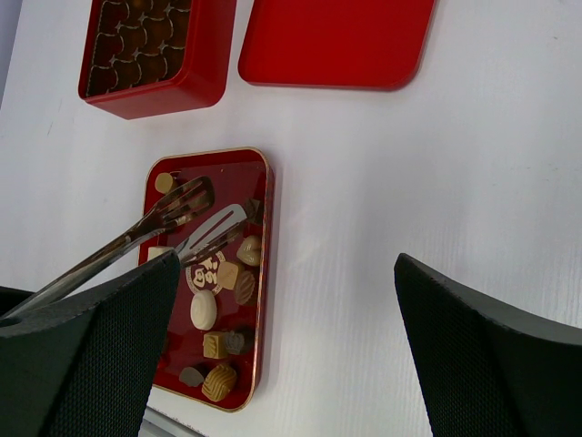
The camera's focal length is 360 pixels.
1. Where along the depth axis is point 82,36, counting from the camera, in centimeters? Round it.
56
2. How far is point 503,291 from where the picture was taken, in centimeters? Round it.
24
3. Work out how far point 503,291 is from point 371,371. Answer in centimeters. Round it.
11
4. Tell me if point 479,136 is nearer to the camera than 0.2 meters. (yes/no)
no
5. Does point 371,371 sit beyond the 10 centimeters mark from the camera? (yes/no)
yes
